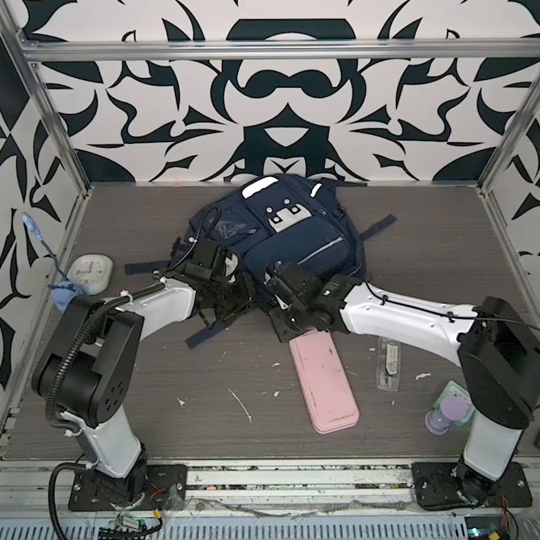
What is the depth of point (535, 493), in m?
0.749
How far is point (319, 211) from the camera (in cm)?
111.0
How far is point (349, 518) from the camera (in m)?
0.729
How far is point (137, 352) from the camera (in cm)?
51.8
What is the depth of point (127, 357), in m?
0.504
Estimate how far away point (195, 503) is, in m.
0.736
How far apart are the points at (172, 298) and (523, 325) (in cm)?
46.4
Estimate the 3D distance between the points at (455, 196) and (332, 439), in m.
0.797
